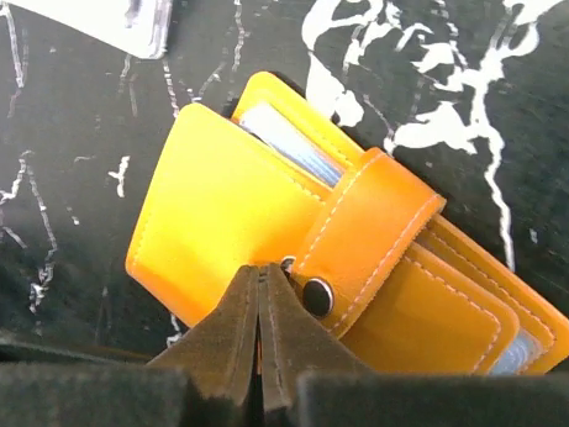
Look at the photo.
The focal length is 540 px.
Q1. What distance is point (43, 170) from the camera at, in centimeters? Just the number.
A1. 21.5

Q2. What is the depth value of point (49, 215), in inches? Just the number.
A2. 8.7

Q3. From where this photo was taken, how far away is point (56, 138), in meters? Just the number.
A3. 0.206

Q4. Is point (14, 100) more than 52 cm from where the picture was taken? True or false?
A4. false

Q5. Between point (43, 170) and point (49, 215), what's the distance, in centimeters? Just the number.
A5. 1.9

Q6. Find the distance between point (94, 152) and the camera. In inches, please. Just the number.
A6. 7.7

